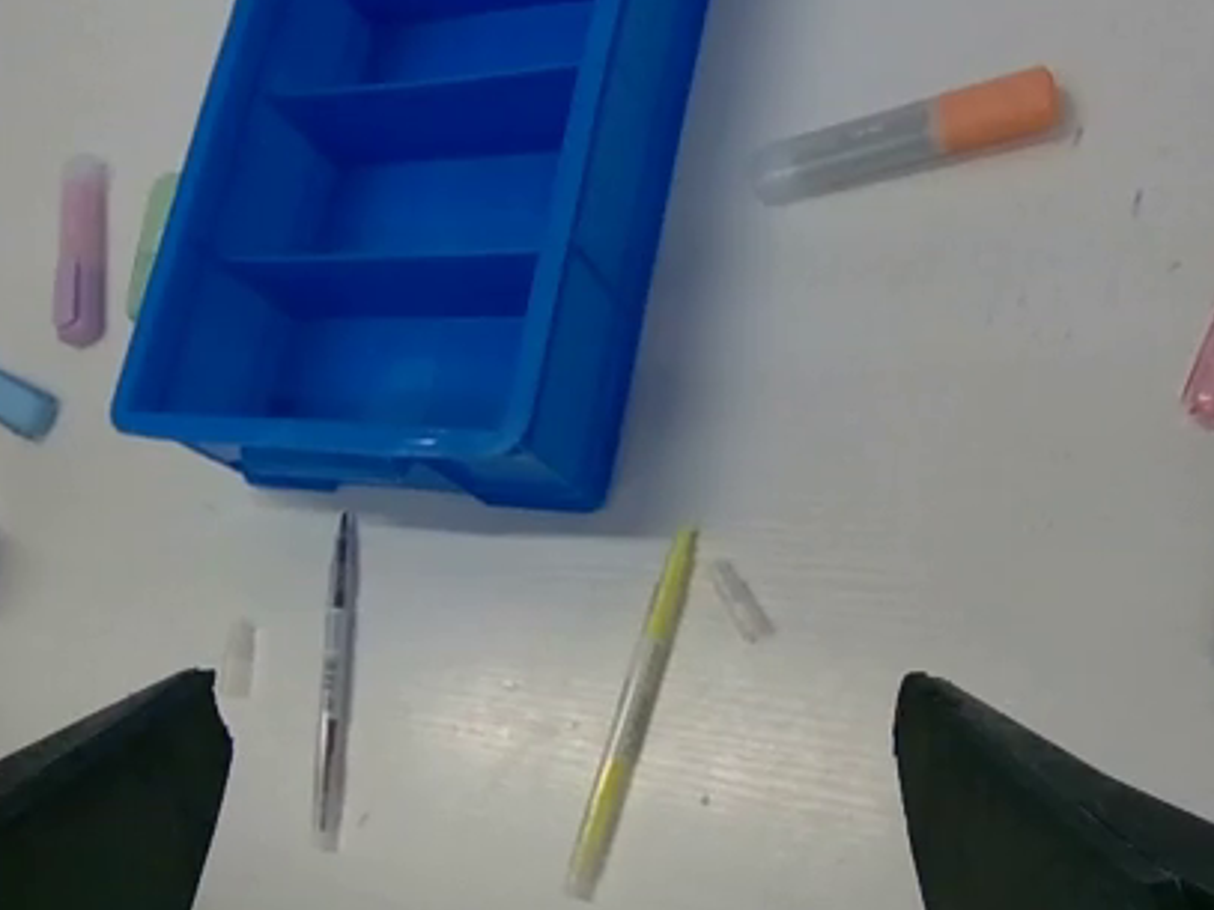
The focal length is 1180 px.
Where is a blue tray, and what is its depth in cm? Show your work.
Pixel: (401, 293)
Opposite edges: (203, 103), (668, 199)
Size in pixels = √((668 - 203)² + (199 - 103)²) = 475 px
Actual size ≈ 20.6 cm
Depth = focal length · actual size / size in pixels = 1180 · 20.6 / 475 = 51.2 cm
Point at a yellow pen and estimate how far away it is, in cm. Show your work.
Pixel: (666, 613)
Opposite edges: (578, 895), (691, 528)
Size in pixels = √((691 - 578)² + (895 - 528)²) = 384 px
Actual size ≈ 14.4 cm
Depth = focal length · actual size / size in pixels = 1180 · 14.4 / 384 = 44.2 cm
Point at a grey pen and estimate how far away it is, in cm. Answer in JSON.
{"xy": [341, 613], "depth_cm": 50.5}
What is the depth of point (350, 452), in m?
0.425
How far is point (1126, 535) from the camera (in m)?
0.390
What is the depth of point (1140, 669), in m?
0.377
